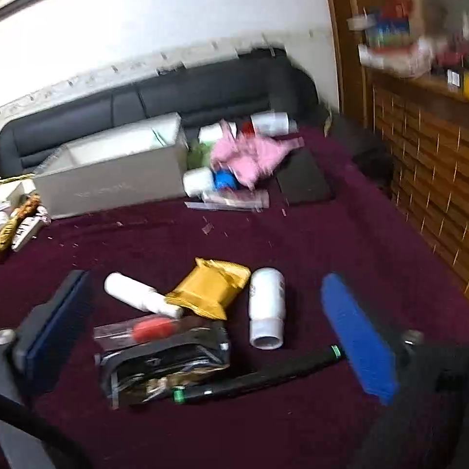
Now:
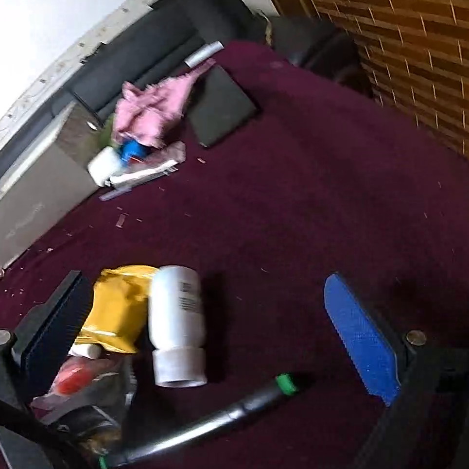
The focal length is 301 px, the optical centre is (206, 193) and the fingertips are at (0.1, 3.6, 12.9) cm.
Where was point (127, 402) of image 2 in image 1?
[223, 348]
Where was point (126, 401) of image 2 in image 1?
[222, 347]
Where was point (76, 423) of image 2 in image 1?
[170, 358]
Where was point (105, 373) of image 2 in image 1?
[201, 327]
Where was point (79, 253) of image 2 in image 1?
[158, 239]
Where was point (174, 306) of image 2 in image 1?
[275, 293]
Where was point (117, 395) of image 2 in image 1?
[213, 343]
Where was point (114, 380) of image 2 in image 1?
[208, 333]
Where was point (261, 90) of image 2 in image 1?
[337, 182]
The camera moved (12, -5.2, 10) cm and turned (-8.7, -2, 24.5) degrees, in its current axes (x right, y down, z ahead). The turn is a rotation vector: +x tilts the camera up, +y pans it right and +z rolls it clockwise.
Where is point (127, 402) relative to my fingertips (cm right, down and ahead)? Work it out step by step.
In image 1: (223, 348)
Lens distortion: too large to triangulate
Depth by eye ≈ 15.3 cm
Right of the camera ≈ -5.0 cm
Down from the camera ≈ 13.3 cm
From the fingertips = (right, down, depth) - fingertips = (-5.0, 13.3, 15.3) - (0.1, 3.6, 12.9) = (-5.1, 9.7, 2.4) cm
Is that point where the fingertips would close? no
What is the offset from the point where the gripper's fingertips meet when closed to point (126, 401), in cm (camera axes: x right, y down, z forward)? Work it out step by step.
In image 1: (222, 347)
Lens distortion: too large to triangulate
Depth by eye ≈ 15.4 cm
Right of the camera ≈ -5.1 cm
Down from the camera ≈ 13.3 cm
From the fingertips = (right, down, depth) - fingertips = (-5.1, 13.3, 15.4) - (0.1, 3.6, 12.9) = (-5.2, 9.7, 2.5) cm
Is that point where the fingertips would close? no
